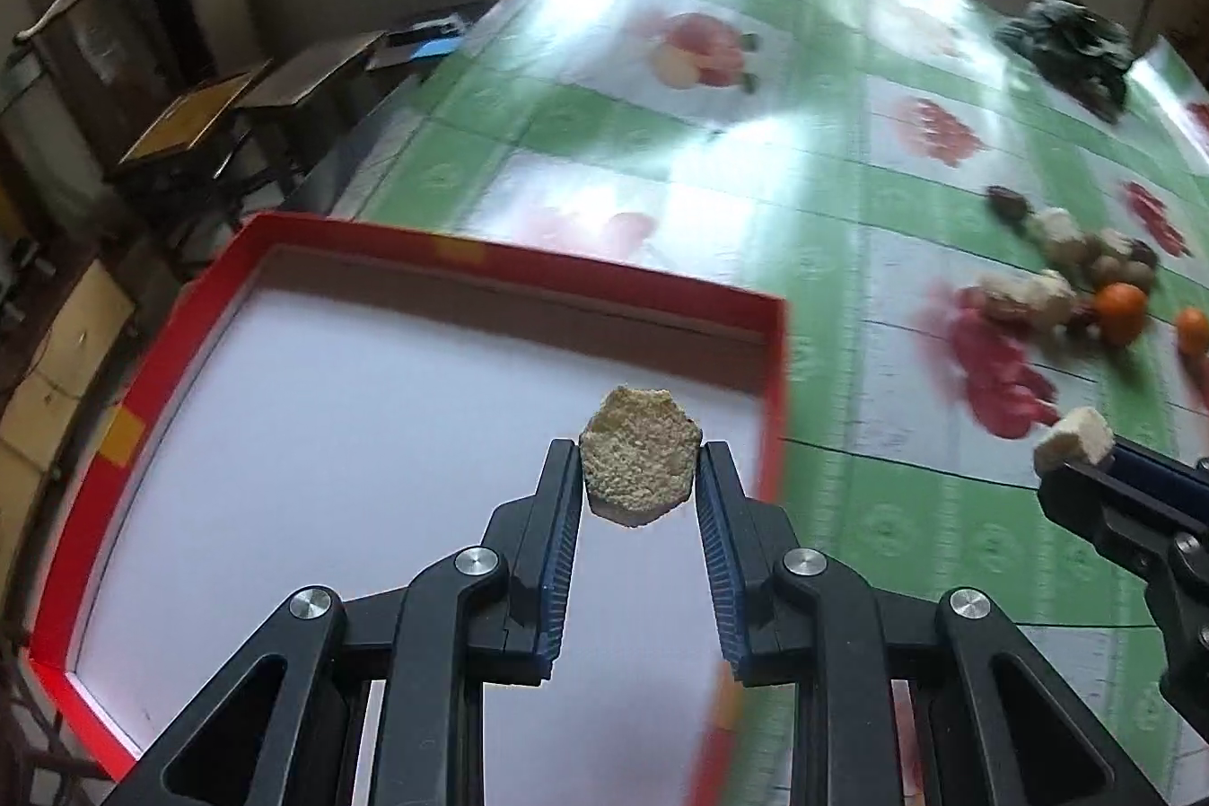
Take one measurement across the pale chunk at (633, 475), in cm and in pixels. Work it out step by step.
Real size: about 3.0 cm
Opposite edges: (624, 525), (649, 390)
Size in the image = sqrt((649 - 624)^2 + (525 - 390)^2) = 137 px
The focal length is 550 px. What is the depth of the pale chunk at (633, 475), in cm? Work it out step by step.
Distance from the camera = focal length * real size / size in the image = 550 * 3.0 / 137 = 12.0 cm
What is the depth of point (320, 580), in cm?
15.6
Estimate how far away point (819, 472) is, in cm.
19.4
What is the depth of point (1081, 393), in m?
0.209
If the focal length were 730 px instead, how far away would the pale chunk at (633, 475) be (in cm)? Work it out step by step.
Distance from the camera = focal length * real size / size in the image = 730 * 3.0 / 137 = 16.0 cm
